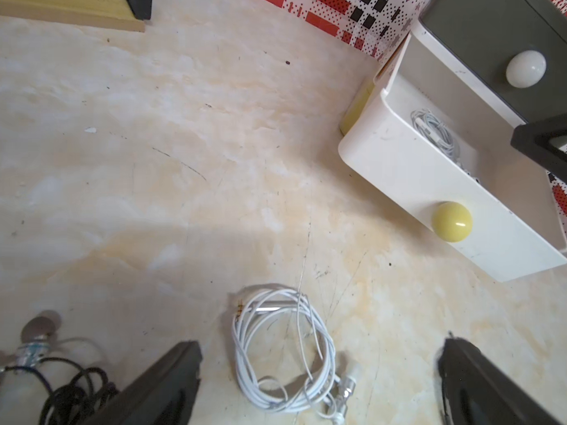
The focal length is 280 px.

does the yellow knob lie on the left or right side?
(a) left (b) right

(b)

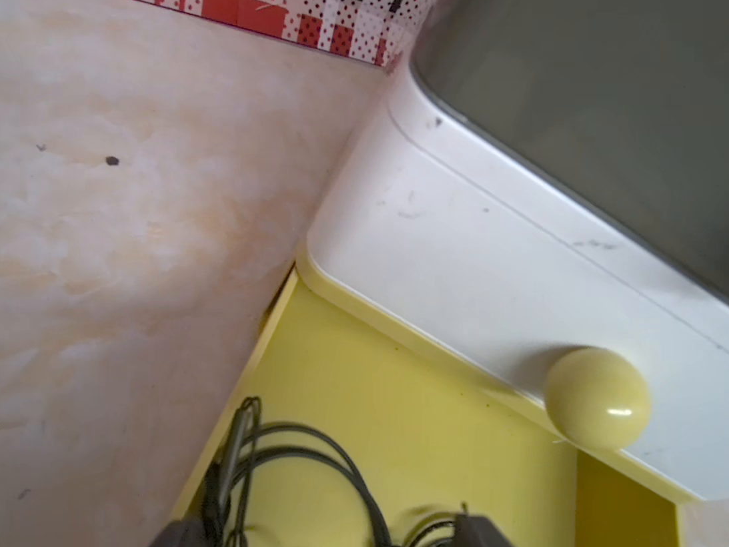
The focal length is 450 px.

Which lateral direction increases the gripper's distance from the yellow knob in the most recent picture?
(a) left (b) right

(a)

